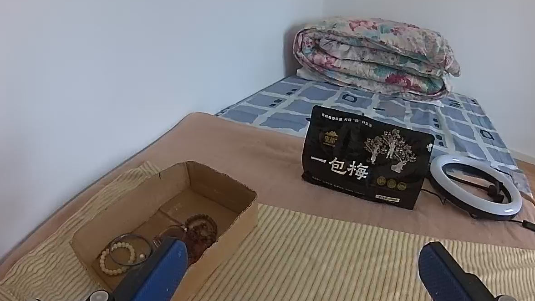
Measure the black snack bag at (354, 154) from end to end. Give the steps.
True size ≈ 24.3 cm
Edge pixels: (304, 140), (428, 175)
Size in pixels = √((428 − 304)² + (175 − 140)²) = 129 px
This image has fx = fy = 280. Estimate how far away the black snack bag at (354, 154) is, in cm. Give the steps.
Distance from the camera = focal length × true size / size in pixels = 280 × 24.3 / 129 = 52.7 cm
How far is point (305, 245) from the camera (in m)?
0.416
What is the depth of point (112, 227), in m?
0.352
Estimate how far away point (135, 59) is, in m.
0.524
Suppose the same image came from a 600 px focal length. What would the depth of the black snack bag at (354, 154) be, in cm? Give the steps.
Distance from the camera = focal length × true size / size in pixels = 600 × 24.3 / 129 = 113.0 cm
